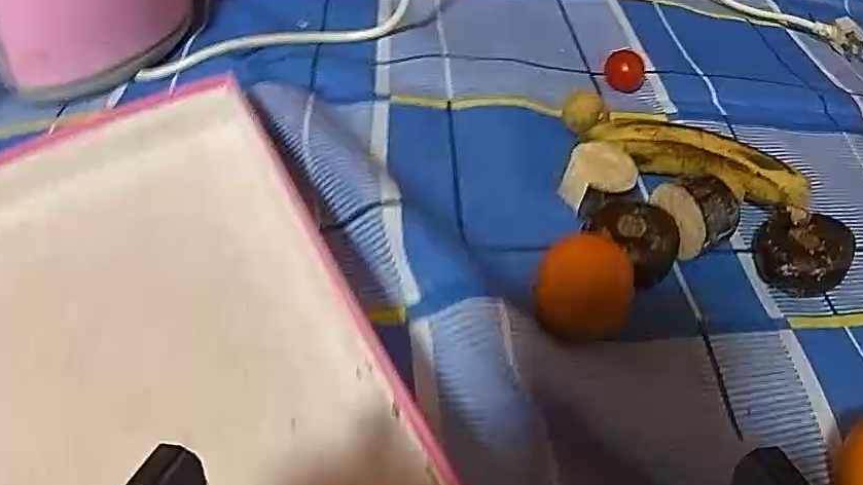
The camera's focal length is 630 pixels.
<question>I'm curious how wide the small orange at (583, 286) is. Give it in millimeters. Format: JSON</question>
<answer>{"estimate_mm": 36}</answer>
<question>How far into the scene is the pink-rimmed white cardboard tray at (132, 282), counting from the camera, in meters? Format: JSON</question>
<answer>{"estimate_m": 0.24}</answer>
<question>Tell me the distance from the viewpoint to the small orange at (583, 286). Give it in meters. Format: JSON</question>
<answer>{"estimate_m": 0.22}</answer>
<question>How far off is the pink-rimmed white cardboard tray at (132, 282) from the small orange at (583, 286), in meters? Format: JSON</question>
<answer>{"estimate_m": 0.18}</answer>
